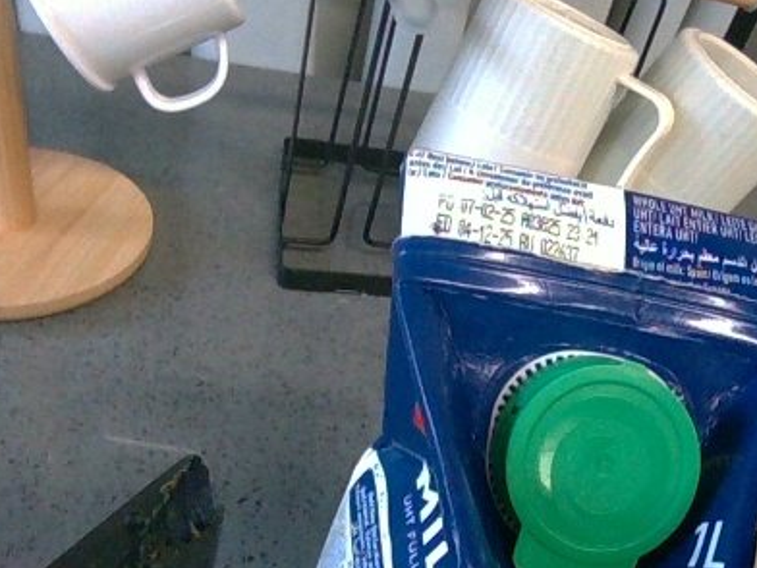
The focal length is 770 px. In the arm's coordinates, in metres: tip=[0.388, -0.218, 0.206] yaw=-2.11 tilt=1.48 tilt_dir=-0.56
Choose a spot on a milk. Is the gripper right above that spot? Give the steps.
Milk: at (589, 333)
Where the gripper would land: (514, 480)
Offset right in the image ≈ 0.008 m
Offset up in the image ≈ 0.019 m
Image right, in the arm's axes = (cos(yaw), sin(yaw)) = (cos(-2.11), sin(-2.11)) = (-0.513, -0.858)
Image up, in the arm's axes = (-sin(yaw), cos(yaw)) = (0.858, -0.513)
Move = offset right * image right + offset up * image up = 0.008 * (-0.513, -0.858) + 0.019 * (0.858, -0.513) = (0.012, -0.017) m
New position = tip + move = (0.388, -0.218) + (0.012, -0.017) = (0.400, -0.235) m
Distance to move = sqrt(0.012^2 + (-0.017)^2) = 0.021 m
Lined up (within 0.02 m)? 0.021 >= 0.02, so no
